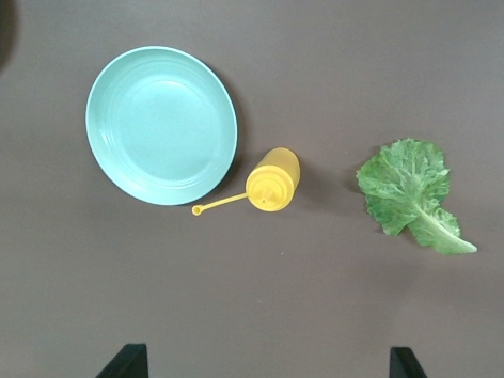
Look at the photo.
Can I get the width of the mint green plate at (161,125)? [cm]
Probably around 19.9 cm.
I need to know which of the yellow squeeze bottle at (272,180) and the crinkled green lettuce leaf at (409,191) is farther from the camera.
That's the crinkled green lettuce leaf.
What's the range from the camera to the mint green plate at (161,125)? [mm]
Roughly 540 mm from the viewpoint.
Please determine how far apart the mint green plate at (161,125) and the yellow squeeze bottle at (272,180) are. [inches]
About 8.8 in.
